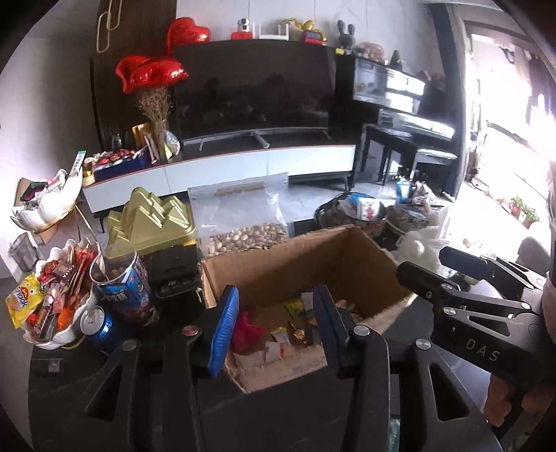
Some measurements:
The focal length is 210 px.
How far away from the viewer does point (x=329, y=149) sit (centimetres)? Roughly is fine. 136 centimetres
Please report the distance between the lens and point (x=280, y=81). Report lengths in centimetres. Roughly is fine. 123 centimetres
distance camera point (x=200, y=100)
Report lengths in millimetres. 1176 millimetres
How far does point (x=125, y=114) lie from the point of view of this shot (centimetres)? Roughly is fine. 108 centimetres
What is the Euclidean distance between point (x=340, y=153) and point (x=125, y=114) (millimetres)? 1608 millimetres
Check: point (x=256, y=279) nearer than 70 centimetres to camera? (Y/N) Y
